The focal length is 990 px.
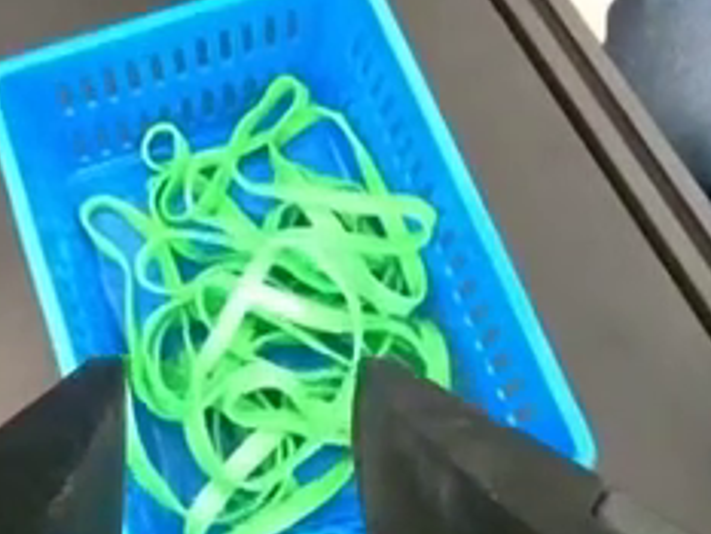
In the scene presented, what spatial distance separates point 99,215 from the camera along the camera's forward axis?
0.30 metres

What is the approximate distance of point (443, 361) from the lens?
284mm

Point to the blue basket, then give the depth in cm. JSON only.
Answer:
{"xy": [56, 129], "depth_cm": 28.8}

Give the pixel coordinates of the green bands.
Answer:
(273, 294)

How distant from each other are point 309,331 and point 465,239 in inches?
1.98

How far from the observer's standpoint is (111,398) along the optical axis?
89 millimetres

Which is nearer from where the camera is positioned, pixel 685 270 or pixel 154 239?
pixel 154 239

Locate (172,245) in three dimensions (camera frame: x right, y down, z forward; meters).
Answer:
(-0.055, -0.006, 0.293)

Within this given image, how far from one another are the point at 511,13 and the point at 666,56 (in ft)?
0.89

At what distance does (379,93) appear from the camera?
0.29 meters

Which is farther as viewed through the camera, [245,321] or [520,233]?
[520,233]

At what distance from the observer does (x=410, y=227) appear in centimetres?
29.3

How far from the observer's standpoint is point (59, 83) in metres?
0.27

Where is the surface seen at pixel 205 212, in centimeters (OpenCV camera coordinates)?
(-4.6, -1.7, 29.7)

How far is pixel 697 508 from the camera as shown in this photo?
304 mm

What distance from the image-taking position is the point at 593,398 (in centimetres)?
31.0

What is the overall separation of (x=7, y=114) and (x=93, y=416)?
7.76 inches

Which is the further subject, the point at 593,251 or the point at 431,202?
the point at 593,251
